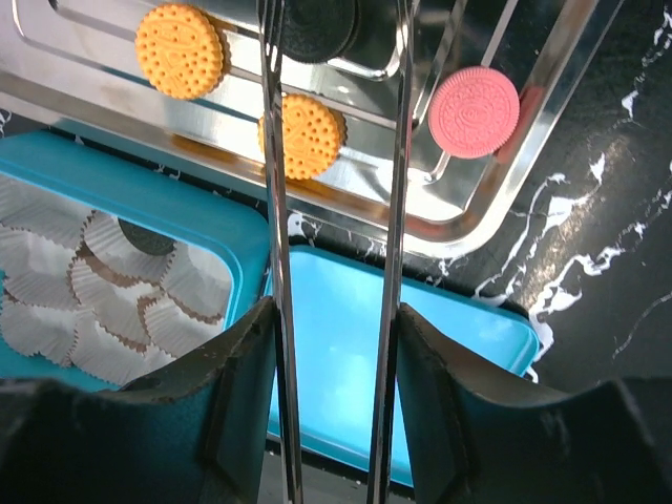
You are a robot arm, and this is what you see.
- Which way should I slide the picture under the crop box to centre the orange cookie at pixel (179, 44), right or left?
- Right.
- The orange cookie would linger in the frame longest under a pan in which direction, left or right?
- Left.
